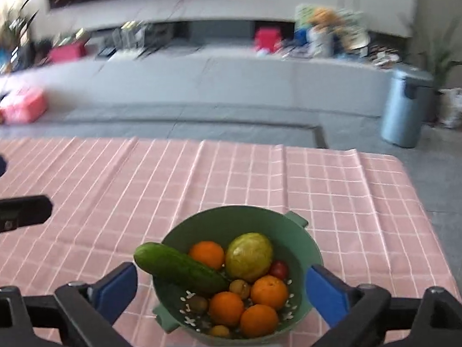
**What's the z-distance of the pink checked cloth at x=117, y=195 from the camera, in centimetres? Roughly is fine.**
approx. 56 centimetres

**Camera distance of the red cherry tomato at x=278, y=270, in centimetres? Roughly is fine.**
approx. 39 centimetres

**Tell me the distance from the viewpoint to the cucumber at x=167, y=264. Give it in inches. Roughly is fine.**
approx. 12 inches

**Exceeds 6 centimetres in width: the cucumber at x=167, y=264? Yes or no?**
no

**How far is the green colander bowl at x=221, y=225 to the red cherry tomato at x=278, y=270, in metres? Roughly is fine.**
approx. 0.09 metres

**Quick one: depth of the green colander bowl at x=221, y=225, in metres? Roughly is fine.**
approx. 0.41 metres

